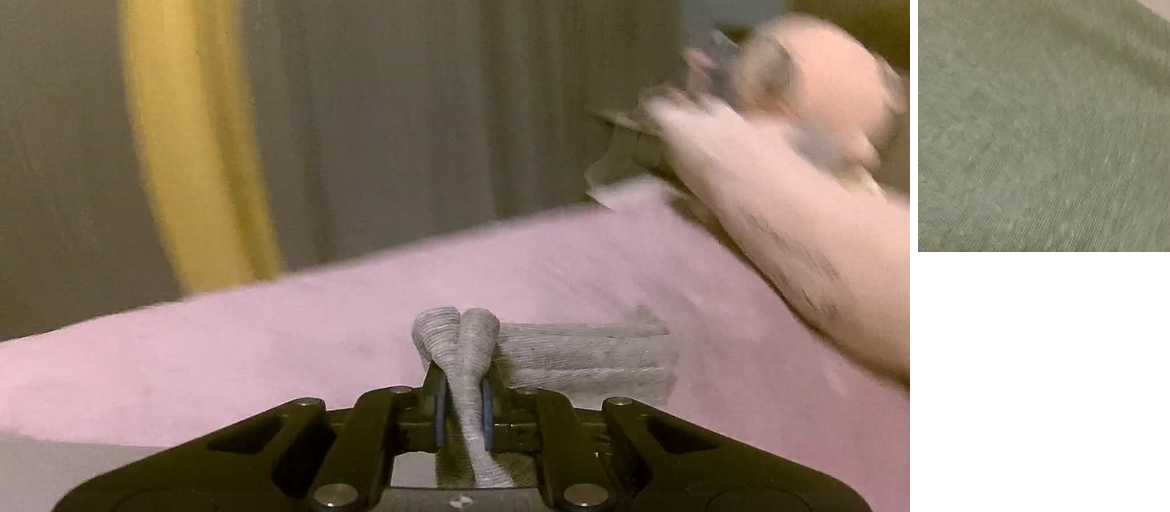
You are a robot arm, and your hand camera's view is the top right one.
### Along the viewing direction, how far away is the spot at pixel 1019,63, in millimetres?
~222 mm

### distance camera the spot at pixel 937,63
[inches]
~8.2 in

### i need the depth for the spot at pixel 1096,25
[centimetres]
~25.6 cm

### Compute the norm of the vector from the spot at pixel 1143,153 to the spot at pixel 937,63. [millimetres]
~131 mm

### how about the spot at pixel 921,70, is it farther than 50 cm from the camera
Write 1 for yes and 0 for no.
0

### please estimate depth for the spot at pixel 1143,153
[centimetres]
~19.7 cm

